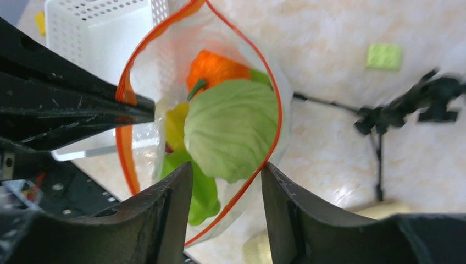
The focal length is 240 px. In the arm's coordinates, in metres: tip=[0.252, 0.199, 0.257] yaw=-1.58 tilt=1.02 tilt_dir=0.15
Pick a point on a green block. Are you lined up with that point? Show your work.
Green block: at (385, 55)
Where the gripper would land if it went straight down: (238, 166)
Error right in the picture ≈ 0.175 m
Error up in the picture ≈ 0.159 m
Picture right, in the arm's axes = (cos(yaw), sin(yaw)) = (cos(-1.58), sin(-1.58)) = (-0.009, -1.000)
Picture up, in the arm's axes = (-sin(yaw), cos(yaw)) = (1.000, -0.009)
Move = error right × picture right + error up × picture up = 0.175 × (-0.009, -1.000) + 0.159 × (1.000, -0.009) = (0.157, -0.176) m
New position = tip + move = (0.252, 0.199) + (0.157, -0.176) = (0.409, 0.023) m
Length of the move = √(0.157² + (-0.176)²) = 0.236 m
Lined up (within 0.02 m)? 0.236 ≥ 0.02, so no
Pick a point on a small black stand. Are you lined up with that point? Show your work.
Small black stand: at (395, 115)
Where the gripper would land if it went straight down: (238, 166)
Error right in the picture ≈ 0.131 m
Error up in the picture ≈ 0.045 m
Picture right, in the arm's axes = (cos(yaw), sin(yaw)) = (cos(-1.58), sin(-1.58)) = (-0.009, -1.000)
Picture up, in the arm's axes = (-sin(yaw), cos(yaw)) = (1.000, -0.009)
Move = error right × picture right + error up × picture up = 0.131 × (-0.009, -1.000) + 0.045 × (1.000, -0.009) = (0.044, -0.131) m
New position = tip + move = (0.252, 0.199) + (0.044, -0.131) = (0.296, 0.068) m
Length of the move = √(0.044² + (-0.131)²) = 0.138 m
Lined up (within 0.02 m)? 0.138 ≥ 0.02, so no
